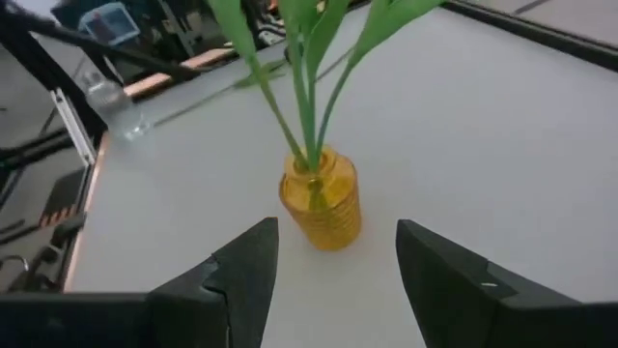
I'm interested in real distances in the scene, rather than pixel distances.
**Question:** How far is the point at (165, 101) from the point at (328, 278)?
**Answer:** 52.1 centimetres

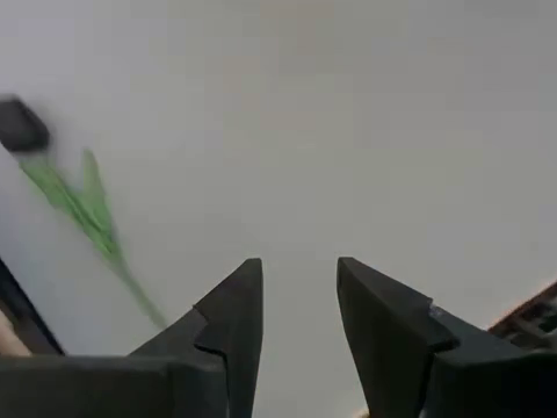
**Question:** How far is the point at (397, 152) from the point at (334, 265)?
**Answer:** 13.2 centimetres

